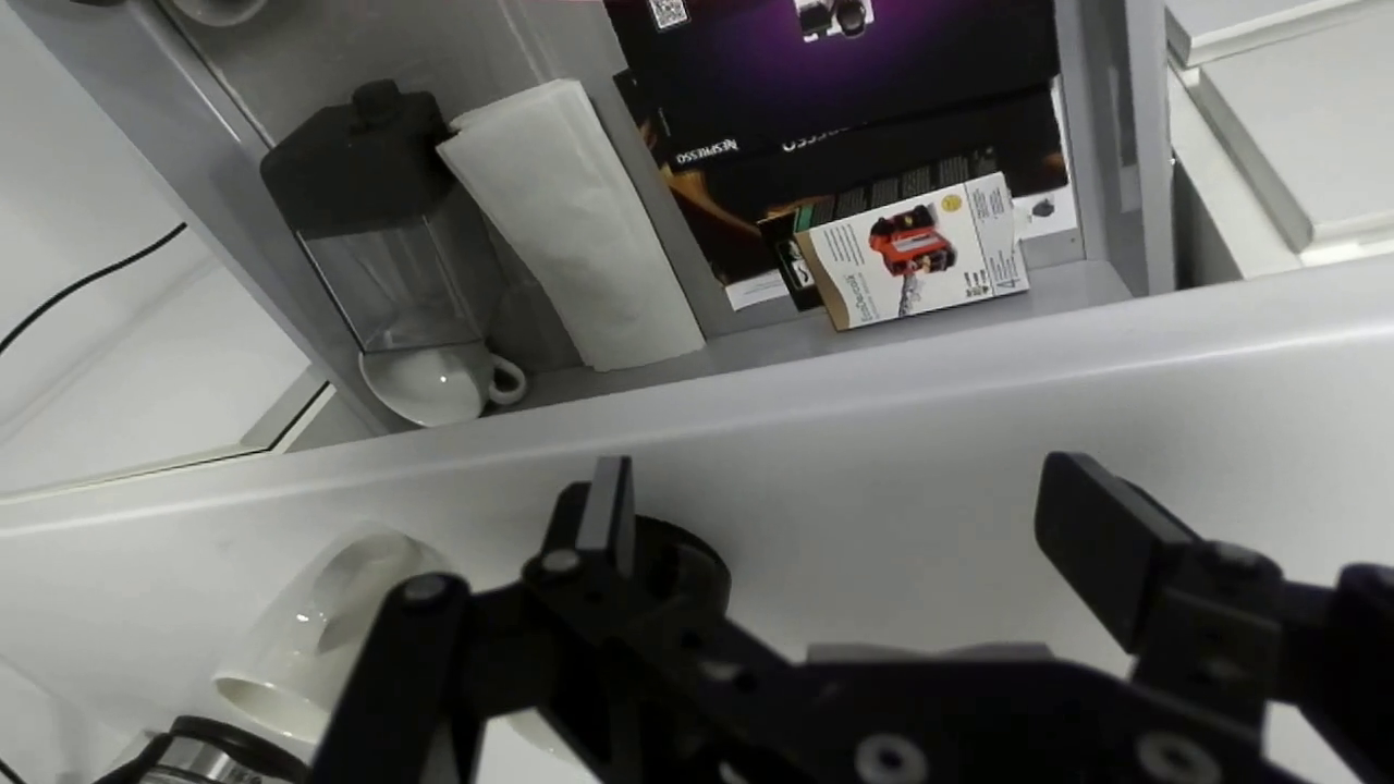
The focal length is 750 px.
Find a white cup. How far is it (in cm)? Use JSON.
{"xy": [430, 382], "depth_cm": 59.2}
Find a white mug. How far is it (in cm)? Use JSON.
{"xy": [328, 632], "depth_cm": 35.6}
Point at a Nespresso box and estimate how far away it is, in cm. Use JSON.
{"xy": [828, 76], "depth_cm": 38.9}
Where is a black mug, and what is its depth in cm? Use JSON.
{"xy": [688, 572], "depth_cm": 30.9}
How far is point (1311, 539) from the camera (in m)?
0.27
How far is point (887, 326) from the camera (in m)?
0.45
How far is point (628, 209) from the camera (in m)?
0.46
